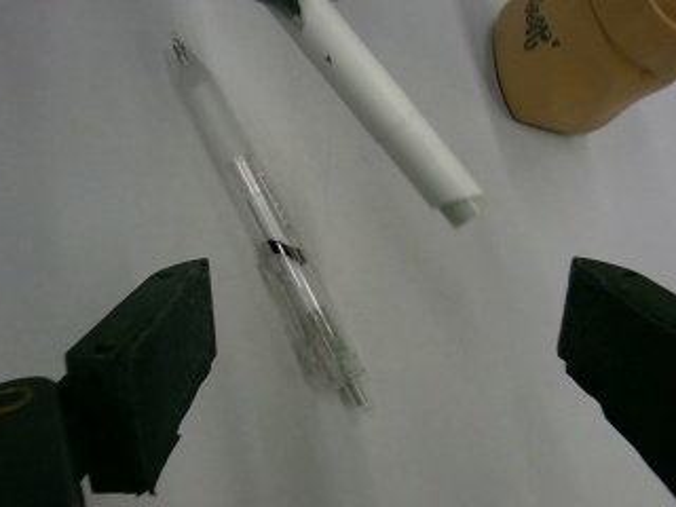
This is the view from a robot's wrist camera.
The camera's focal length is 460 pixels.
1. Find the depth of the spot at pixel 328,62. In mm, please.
Roughly 112 millimetres.
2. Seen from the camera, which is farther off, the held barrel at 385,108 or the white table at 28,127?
The white table.
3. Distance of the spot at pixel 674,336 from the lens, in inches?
Roughly 2.7 inches.
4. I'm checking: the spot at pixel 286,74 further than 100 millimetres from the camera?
Yep.
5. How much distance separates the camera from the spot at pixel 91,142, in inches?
Roughly 5.9 inches.
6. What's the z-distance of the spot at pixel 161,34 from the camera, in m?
Roughly 0.171 metres.
